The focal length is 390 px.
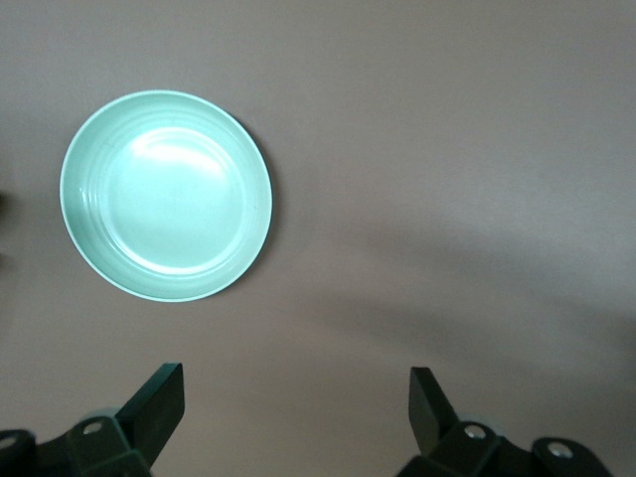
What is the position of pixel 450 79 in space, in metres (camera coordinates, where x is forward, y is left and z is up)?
(0.372, -0.126, 0.159)

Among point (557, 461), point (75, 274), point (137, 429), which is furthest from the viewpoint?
point (75, 274)

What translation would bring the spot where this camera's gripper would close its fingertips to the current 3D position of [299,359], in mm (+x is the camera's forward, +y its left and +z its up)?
(252, 13, -64)

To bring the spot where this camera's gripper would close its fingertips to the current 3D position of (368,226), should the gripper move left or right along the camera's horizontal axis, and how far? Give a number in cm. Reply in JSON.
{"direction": "right", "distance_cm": 5.8}

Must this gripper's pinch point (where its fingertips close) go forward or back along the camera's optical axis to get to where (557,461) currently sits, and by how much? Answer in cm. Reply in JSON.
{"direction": "back", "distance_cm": 7.3}

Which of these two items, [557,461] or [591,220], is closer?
[557,461]

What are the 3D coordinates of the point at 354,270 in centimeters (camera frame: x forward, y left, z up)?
(40.2, -3.4, -2.9)

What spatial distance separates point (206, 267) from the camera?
388 millimetres

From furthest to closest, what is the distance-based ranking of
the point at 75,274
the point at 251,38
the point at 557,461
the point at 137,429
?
the point at 75,274, the point at 251,38, the point at 137,429, the point at 557,461

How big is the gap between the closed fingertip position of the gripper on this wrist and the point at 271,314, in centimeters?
24.7

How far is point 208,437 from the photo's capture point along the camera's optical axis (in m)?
0.43

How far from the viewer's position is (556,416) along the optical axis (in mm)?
436

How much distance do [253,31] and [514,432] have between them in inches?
20.14

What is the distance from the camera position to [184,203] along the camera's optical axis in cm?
38.2

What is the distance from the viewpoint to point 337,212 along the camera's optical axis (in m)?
0.39

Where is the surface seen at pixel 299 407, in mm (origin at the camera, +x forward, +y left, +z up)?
(426, 24, -184)

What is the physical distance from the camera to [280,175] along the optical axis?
384 mm

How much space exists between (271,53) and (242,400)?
36.2 centimetres

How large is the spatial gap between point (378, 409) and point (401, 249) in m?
0.18

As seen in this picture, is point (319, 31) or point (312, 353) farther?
point (312, 353)

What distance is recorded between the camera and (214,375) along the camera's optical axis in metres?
0.42

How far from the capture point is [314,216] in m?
0.39

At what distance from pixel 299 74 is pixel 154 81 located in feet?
0.46

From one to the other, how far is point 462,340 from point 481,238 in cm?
11.2

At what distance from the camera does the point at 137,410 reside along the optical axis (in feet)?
0.38

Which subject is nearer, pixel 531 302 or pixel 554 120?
pixel 554 120

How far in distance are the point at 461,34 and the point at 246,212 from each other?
26.9cm
